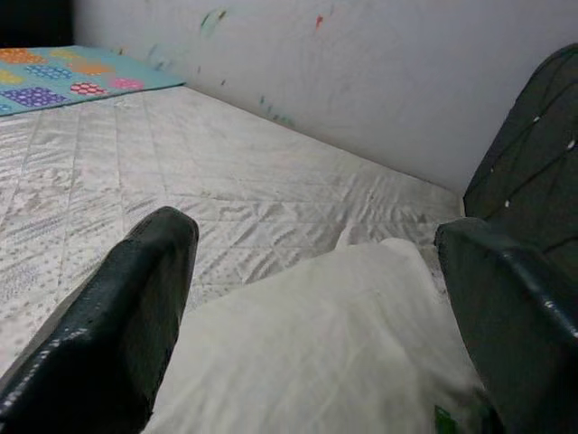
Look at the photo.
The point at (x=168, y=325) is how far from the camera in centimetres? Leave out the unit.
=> 7.8
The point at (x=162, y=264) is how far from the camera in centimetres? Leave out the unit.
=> 7.1
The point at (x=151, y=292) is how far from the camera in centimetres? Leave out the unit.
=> 6.7
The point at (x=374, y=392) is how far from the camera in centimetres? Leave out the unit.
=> 35.0
